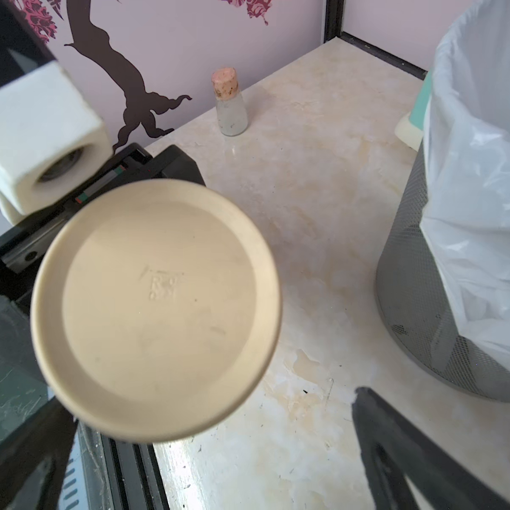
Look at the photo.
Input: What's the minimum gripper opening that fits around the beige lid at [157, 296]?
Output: 3.1in
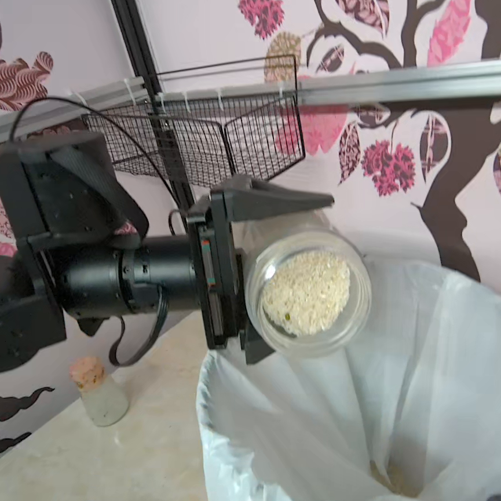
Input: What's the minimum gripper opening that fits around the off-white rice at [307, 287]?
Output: 2.0in
